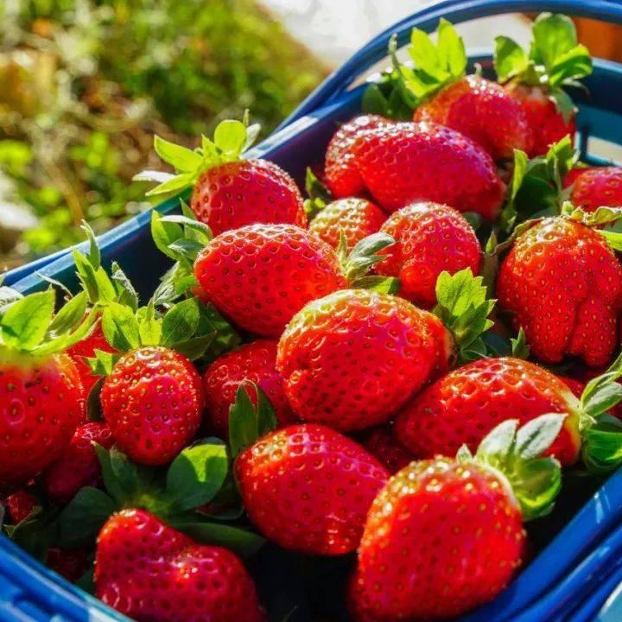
Please report the distance between the lens and the green strawberry leaf at (196, 476).
A: 11in B: 7in
A: 11in
Find the depth of the spot at pixel (387, 311).
A: 11in B: 6in
A: 11in
Depth estimate for the spot at pixel (434, 72), please.
A: 7in B: 15in C: 3in
B: 15in
Please tell me the depth of the strawberry at (523, 403) as seen from the camera.
A: 40in B: 26in C: 11in D: 17in
C: 11in
whats closer to the camera the spot at pixel (47, 432) or the spot at pixel (395, 189)
A: the spot at pixel (47, 432) B: the spot at pixel (395, 189)
A: the spot at pixel (47, 432)
Judging from the image, how far is the strawberry at (523, 403) from the green strawberry leaf at (196, 476) (inches)? No need to be exact.
3in
